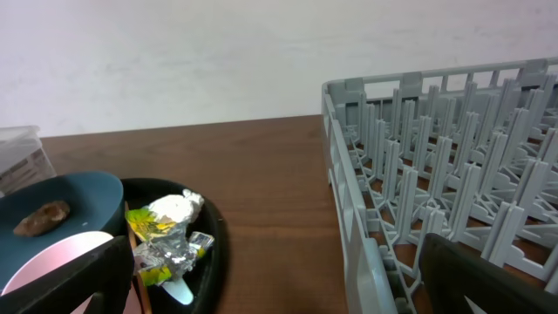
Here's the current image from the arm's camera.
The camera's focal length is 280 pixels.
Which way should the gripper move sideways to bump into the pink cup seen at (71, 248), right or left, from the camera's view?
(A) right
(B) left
B
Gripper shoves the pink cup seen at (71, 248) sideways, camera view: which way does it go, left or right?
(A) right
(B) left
B
